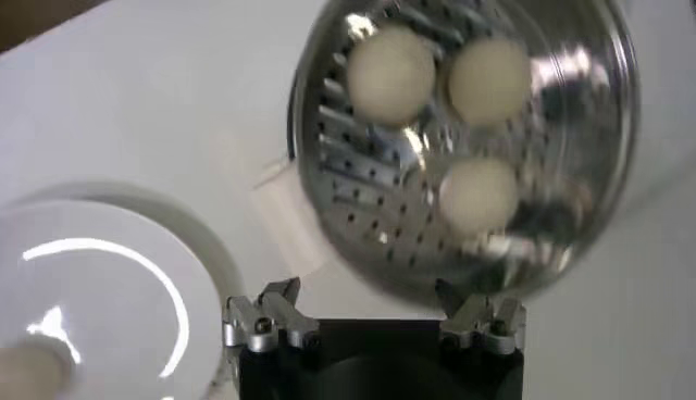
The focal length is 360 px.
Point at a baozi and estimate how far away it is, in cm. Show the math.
Location: (477, 195)
Edge pixels: (440, 207), (517, 184)
Apparent span = √((517 − 440)² + (207 − 184)²) = 80 px
Real span ≈ 7.3 cm
Distance from the camera = focal length × real span / apparent span = 360 × 7.3 / 80 = 32.9 cm
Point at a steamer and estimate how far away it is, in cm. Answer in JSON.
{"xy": [359, 163], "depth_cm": 32.9}
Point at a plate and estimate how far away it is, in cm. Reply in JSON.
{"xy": [108, 315], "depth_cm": 43.2}
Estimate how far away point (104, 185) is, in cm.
41.3
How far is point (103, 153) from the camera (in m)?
0.408
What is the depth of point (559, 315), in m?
0.595
